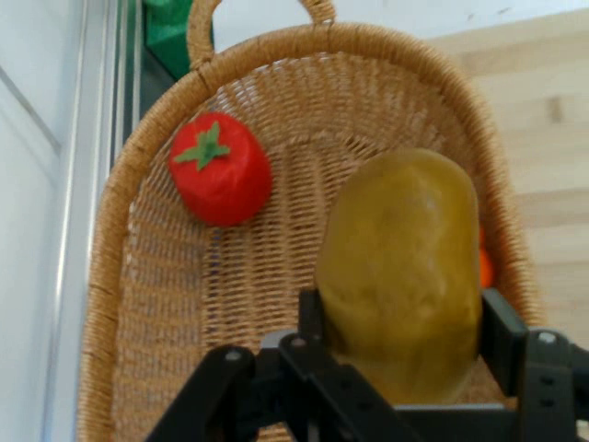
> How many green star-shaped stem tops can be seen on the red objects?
There is one green star-shaped stem top in view.
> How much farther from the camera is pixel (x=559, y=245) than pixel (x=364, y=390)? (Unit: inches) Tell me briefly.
By about 9.5 inches.
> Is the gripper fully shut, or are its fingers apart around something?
Its fingers are apart, closed around a yellow-brown object.
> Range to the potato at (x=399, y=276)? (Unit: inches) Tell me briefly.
Roughly 6.2 inches from the viewpoint.
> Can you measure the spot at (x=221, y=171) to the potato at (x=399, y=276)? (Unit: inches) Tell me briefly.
Best guess: 8.9 inches.
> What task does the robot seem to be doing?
It seems to be moving a yellow-brown, potato-like object into or out of a wicker basket.
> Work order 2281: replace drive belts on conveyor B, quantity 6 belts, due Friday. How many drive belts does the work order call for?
6 belts
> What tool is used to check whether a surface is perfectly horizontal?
A spirit level
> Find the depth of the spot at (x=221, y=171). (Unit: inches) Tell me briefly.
Around 14.4 inches.
